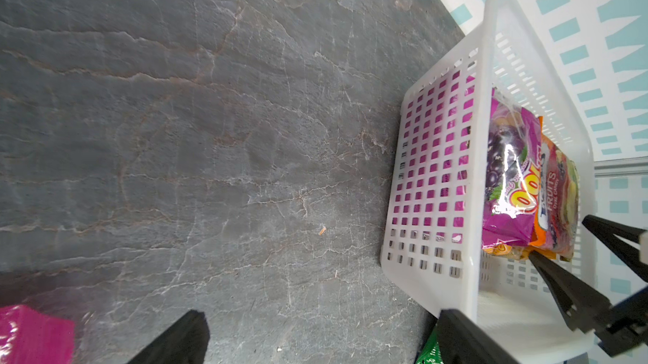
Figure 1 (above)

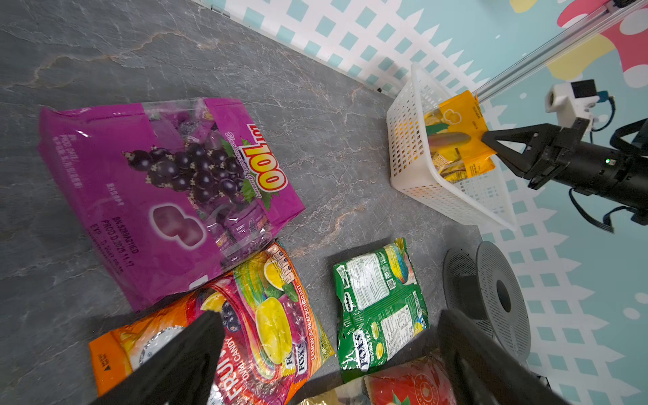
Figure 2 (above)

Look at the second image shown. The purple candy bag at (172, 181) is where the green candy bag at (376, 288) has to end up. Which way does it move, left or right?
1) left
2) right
1) left
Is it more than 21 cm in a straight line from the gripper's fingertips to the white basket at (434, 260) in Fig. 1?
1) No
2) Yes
1) No
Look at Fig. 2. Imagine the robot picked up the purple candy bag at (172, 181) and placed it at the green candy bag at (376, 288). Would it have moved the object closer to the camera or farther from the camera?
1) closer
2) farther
2) farther
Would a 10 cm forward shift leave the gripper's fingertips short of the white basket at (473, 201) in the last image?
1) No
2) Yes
2) Yes
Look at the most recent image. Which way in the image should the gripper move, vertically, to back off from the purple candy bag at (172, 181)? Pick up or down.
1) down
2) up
1) down
